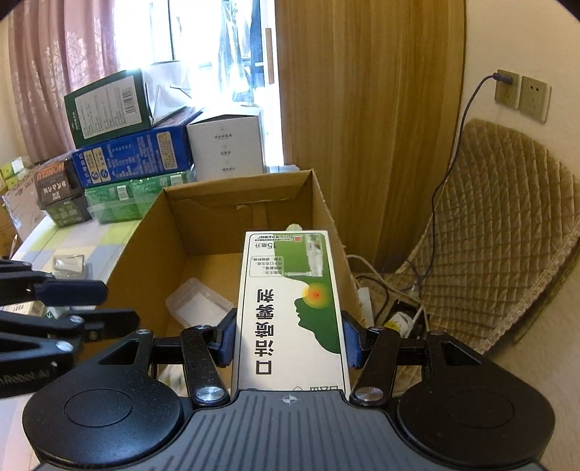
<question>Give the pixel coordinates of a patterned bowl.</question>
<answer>Not in this picture</answer>
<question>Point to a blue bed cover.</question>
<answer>No blue bed cover in view</answer>
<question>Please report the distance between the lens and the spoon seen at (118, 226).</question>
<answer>Not in the image</answer>
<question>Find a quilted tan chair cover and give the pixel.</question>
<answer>(508, 225)</answer>
